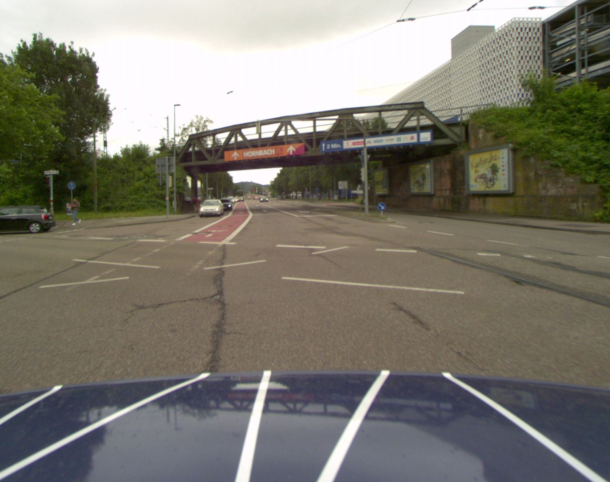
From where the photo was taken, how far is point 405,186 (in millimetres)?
34102

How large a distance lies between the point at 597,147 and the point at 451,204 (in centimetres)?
963

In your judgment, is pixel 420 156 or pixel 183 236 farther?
pixel 420 156

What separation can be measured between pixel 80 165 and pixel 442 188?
34.9m

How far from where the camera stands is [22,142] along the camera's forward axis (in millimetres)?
21586

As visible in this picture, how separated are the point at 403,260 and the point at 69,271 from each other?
8176 millimetres

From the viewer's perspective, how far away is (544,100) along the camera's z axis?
22701 mm

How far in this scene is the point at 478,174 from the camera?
2352 cm

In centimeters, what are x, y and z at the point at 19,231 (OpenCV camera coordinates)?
(-1417, -41, 1588)

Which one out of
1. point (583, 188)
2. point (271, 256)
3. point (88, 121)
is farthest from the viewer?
point (88, 121)

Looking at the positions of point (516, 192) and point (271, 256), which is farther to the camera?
point (516, 192)

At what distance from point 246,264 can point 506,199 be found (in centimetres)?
1884

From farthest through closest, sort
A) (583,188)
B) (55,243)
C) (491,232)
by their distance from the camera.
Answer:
1. (583,188)
2. (491,232)
3. (55,243)

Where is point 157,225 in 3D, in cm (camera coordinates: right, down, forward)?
(-936, -97, 2111)

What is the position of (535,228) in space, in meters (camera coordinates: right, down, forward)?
(9.89, -0.64, 16.52)

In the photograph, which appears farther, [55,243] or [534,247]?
[55,243]

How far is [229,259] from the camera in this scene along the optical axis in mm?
9311

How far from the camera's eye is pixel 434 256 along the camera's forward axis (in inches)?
383

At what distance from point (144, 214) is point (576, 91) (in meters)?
30.2

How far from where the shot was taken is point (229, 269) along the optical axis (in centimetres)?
806

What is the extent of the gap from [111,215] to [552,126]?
30448 mm

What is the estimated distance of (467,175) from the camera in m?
25.0

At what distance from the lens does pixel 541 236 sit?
14.3 meters
